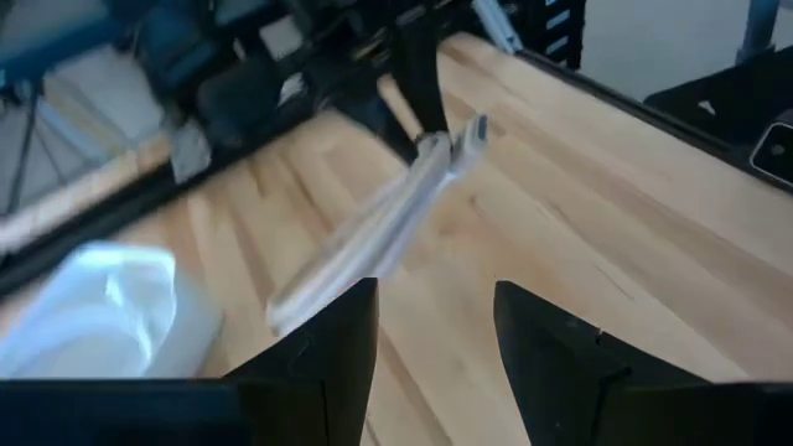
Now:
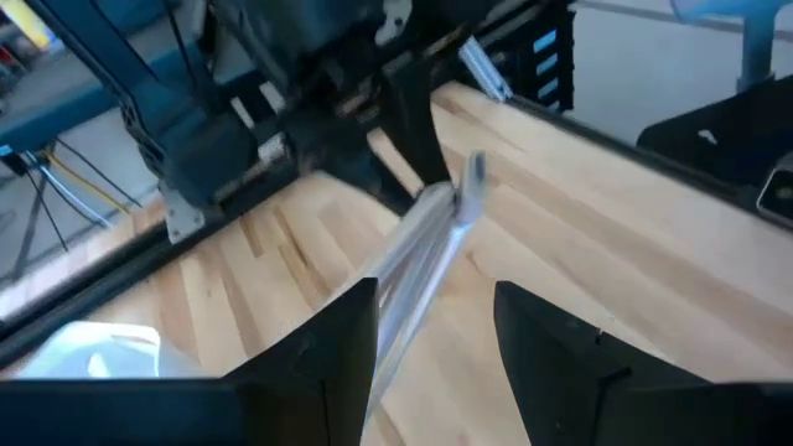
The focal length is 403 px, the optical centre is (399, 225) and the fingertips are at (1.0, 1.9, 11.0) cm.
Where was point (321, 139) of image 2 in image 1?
[342, 79]
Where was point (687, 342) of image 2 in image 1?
[682, 292]
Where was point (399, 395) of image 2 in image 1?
[399, 325]
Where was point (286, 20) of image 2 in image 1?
out of view
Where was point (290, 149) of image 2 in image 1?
[308, 87]
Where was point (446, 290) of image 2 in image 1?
[445, 231]
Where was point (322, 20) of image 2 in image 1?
out of view
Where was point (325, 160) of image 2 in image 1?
[341, 100]
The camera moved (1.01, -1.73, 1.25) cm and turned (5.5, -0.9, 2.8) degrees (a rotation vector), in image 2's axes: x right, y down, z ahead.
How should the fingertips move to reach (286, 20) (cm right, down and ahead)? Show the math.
Match in image 1: out of view, so can't triangulate
Depth ~ 16.7 cm
Right of the camera = (x - centre x) * depth / focal length = (286 - 399) * 16.7 / 403 = -4.7 cm
Down from the camera = (y - centre y) * depth / focal length = (20 - 225) * 16.7 / 403 = -8.5 cm
Offset = (right, down, depth) - fingertips = (-4.7, -8.5, 16.7) - (1.0, 1.9, 11.0) = (-5.7, -10.4, 5.7) cm
Would the fingertips close on that exact spot? no
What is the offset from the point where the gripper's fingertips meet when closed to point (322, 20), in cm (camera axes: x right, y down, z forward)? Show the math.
Match in image 1: out of view, so can't triangulate
Depth ~ 16.9 cm
Right of the camera = (x - centre x) * depth / focal length = (322 - 399) * 16.9 / 403 = -3.2 cm
Down from the camera = (y - centre y) * depth / focal length = (20 - 225) * 16.9 / 403 = -8.6 cm
Offset = (right, down, depth) - fingertips = (-3.2, -8.6, 16.9) - (1.0, 1.9, 11.0) = (-4.2, -10.5, 5.9) cm
Would the fingertips close on that exact spot? no
